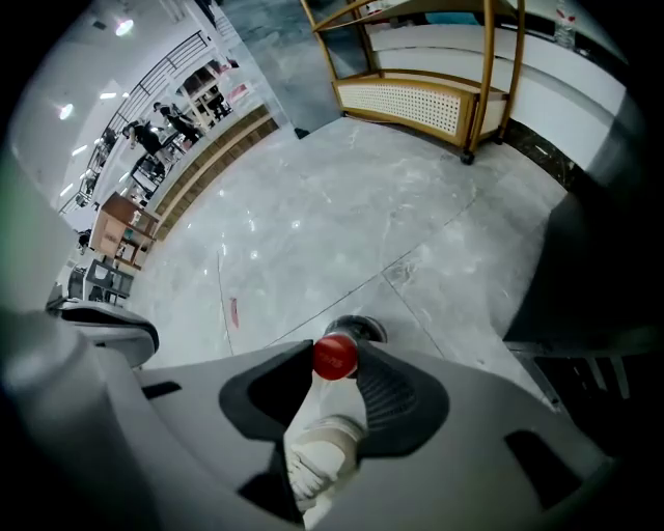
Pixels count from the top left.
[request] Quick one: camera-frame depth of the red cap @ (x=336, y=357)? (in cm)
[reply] The camera is 10.1cm from the red cap @ (x=336, y=357).
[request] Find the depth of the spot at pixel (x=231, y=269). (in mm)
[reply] 441mm.
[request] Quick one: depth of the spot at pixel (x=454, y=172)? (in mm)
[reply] It's roughly 322mm from the lens.
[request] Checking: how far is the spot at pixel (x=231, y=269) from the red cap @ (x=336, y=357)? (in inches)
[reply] Best guess: 18.7in.
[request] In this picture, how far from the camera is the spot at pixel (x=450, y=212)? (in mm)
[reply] Maybe 288mm.
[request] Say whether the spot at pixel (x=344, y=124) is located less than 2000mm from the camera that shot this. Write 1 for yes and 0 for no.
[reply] 1
